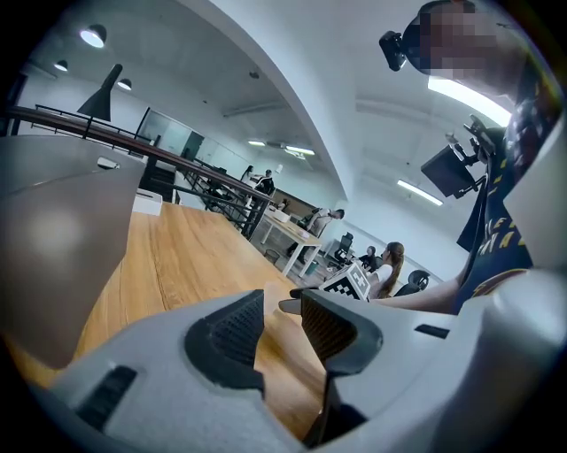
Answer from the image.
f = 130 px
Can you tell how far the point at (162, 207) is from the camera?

Approx. 53.4 cm

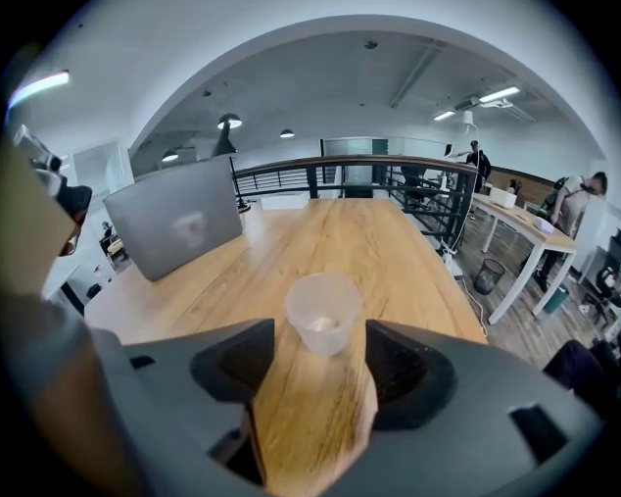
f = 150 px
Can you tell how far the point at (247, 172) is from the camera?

Approx. 116.1 cm

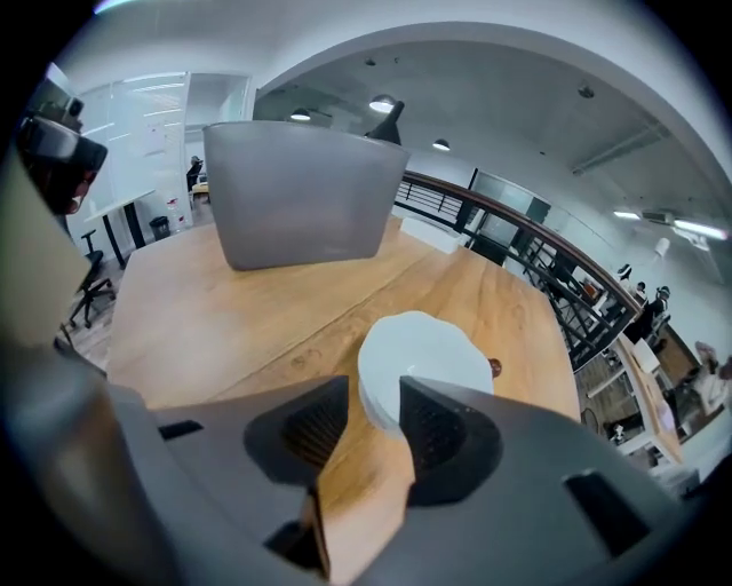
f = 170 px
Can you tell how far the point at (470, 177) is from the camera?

Approx. 460.9 cm

